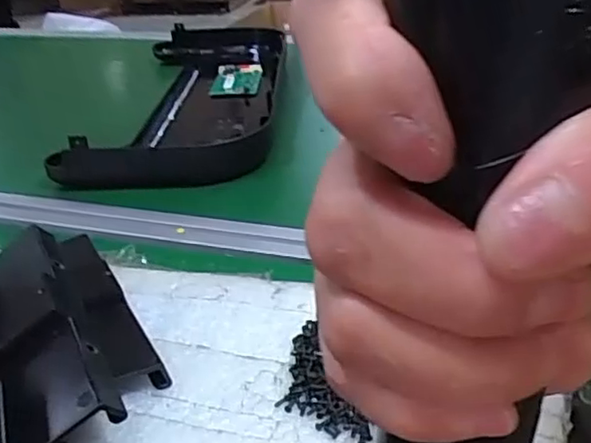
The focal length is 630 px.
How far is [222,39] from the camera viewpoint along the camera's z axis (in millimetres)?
961

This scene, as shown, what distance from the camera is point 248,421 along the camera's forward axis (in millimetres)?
319

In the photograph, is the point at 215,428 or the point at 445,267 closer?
the point at 445,267

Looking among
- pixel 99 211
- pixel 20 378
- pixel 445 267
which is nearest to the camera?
pixel 445 267

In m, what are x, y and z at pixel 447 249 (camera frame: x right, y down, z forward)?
(0.025, 0.005, 0.103)

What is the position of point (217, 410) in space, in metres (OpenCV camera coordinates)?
(-0.040, 0.098, 0.328)

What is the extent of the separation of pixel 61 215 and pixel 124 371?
25.6cm

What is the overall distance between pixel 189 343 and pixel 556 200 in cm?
30.6

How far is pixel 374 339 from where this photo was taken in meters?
0.11

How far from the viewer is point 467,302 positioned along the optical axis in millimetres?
102

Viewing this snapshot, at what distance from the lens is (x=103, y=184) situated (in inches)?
22.60

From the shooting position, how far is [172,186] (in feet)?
1.91

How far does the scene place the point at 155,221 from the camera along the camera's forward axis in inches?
20.35

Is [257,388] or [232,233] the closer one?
[257,388]

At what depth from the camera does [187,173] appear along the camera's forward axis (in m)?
0.58

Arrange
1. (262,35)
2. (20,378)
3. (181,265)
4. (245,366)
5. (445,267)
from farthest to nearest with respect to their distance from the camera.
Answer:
(262,35) > (181,265) > (245,366) > (20,378) > (445,267)

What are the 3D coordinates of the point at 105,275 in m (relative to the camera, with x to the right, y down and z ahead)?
(-0.117, 0.033, 0.391)

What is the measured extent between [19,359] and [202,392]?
9.3 cm

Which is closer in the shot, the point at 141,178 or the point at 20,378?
the point at 20,378

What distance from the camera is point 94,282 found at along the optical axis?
380 mm

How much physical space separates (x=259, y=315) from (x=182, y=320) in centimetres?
4.8

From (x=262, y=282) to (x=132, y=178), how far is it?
0.21 metres
